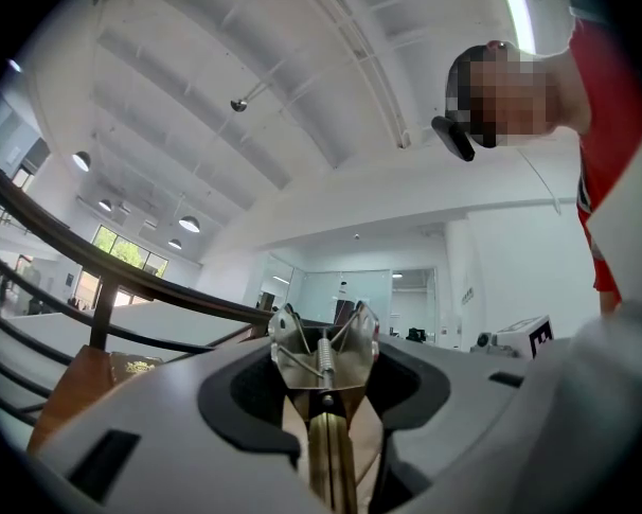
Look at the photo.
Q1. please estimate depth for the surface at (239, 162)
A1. about 9.8 feet

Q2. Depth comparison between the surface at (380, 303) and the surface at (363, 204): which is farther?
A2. the surface at (380, 303)

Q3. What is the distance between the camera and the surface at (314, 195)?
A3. about 9.0 feet

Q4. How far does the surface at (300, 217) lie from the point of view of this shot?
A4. about 8.8 feet

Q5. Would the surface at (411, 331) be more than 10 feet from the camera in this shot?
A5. yes

